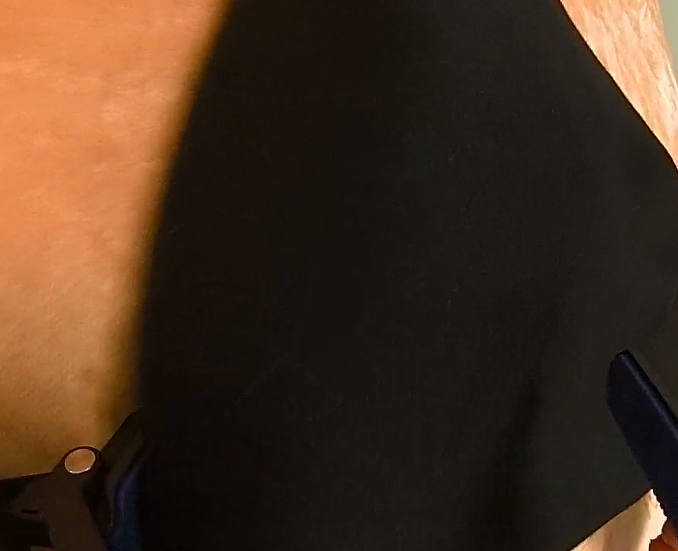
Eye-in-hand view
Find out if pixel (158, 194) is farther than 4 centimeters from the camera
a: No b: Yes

b

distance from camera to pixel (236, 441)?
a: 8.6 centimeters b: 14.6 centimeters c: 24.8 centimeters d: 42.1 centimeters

a

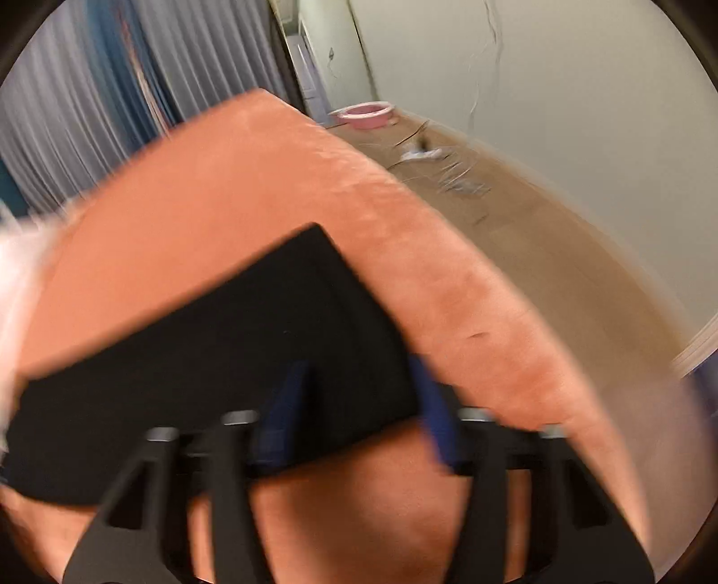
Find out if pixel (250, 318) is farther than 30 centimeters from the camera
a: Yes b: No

b

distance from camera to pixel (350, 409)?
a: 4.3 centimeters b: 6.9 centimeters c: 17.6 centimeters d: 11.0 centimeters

d

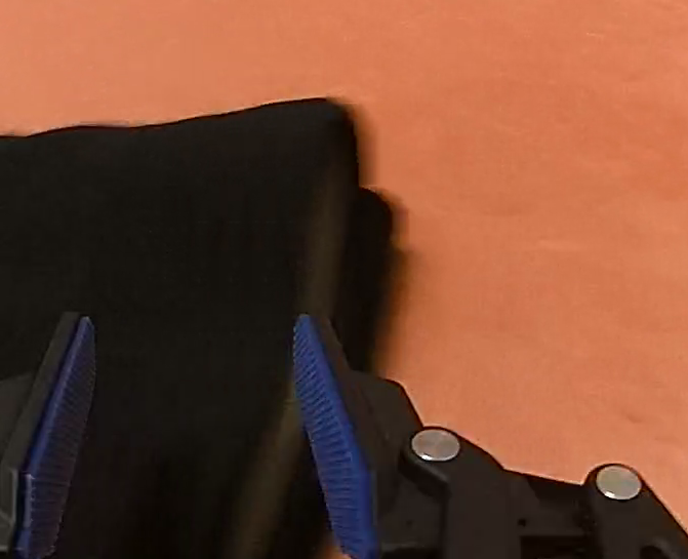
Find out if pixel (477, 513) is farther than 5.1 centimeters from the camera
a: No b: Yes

b

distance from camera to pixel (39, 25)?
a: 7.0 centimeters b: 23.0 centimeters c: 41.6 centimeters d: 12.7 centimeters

c

